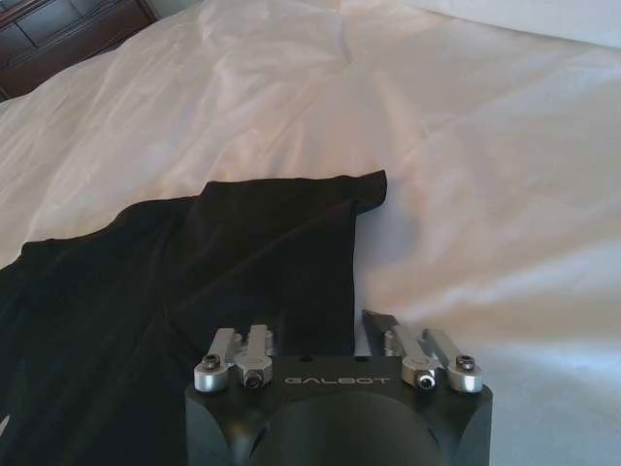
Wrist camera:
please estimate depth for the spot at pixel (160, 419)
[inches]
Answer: I'd say 8.2 in.
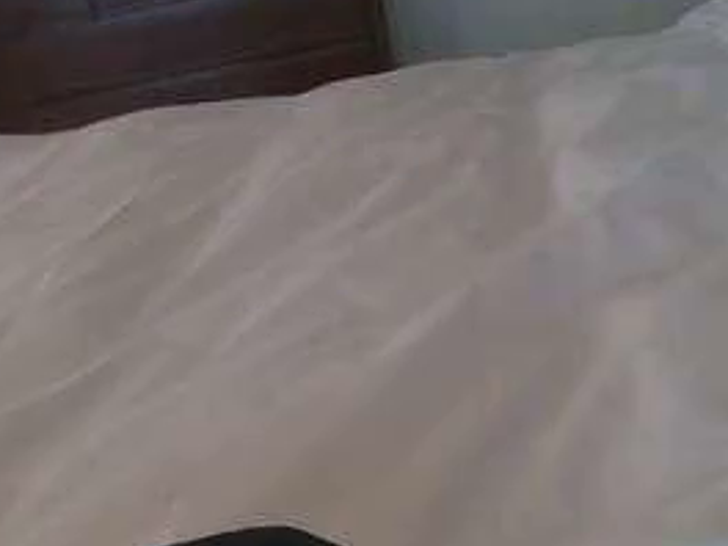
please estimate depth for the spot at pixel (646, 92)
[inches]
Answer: I'd say 37.0 in.
